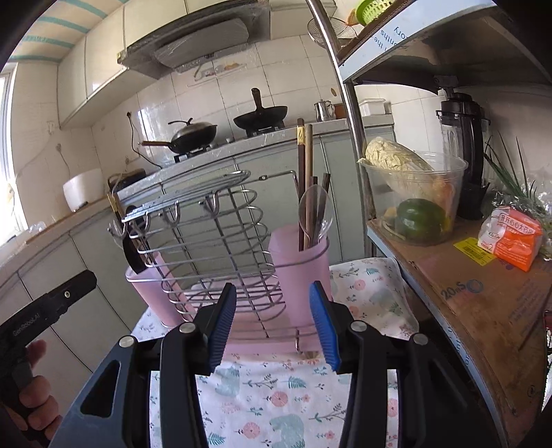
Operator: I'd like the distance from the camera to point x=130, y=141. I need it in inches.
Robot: 51.5
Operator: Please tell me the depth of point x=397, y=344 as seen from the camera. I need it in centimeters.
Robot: 6.8
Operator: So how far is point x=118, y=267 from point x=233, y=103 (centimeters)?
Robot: 127.5
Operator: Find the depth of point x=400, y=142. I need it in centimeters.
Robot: 81.2
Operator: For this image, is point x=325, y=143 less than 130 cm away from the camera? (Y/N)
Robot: Y
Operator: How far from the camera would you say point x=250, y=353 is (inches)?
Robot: 9.9
